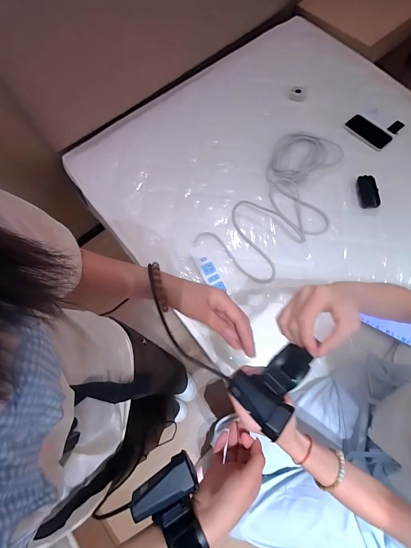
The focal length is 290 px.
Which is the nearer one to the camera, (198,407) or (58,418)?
(58,418)

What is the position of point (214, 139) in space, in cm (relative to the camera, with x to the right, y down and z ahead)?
(3.4, -48.6, 103.9)

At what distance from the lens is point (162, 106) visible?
116.3 cm

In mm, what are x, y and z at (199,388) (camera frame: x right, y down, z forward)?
(-26, 467, 1174)

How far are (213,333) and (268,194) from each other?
1.581 feet

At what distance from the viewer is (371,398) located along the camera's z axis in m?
0.607

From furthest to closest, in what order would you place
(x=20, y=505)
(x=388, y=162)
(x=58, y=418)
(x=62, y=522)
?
(x=388, y=162)
(x=62, y=522)
(x=58, y=418)
(x=20, y=505)

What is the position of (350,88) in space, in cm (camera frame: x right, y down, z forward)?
(55.4, -70.8, 109.9)

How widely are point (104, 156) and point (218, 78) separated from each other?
54.7 cm

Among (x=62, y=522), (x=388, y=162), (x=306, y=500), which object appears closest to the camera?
(x=62, y=522)

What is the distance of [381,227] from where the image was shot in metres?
0.905

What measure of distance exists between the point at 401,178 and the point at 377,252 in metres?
0.270

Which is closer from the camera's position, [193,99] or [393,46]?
[193,99]

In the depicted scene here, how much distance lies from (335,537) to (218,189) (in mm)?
917

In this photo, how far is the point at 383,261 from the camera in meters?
0.893

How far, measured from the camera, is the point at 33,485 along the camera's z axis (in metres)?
0.226

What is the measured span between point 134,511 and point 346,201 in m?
0.932

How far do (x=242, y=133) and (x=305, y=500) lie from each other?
107.6cm

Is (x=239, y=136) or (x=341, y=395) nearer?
(x=341, y=395)

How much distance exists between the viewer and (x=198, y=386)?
46.17 inches

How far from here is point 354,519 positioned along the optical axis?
0.569m

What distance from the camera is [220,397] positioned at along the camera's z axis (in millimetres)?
1152

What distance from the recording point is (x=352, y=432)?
1.974 feet
